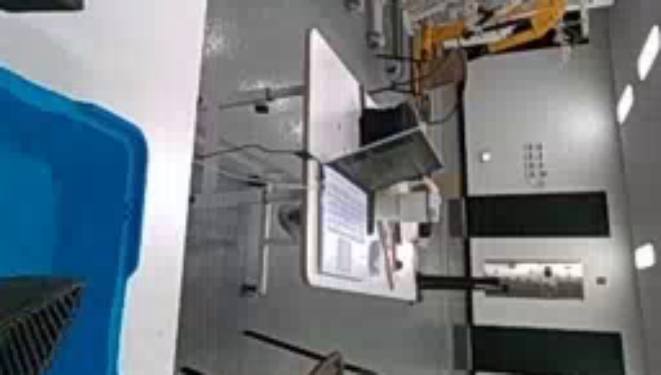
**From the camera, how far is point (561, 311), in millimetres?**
7516 mm.

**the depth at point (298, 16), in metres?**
3.117 m.

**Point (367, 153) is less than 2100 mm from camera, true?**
Yes.

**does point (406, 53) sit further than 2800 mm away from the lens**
Yes.

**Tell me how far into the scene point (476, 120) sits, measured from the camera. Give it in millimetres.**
7944 mm.

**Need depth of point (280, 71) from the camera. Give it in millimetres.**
2831 mm.

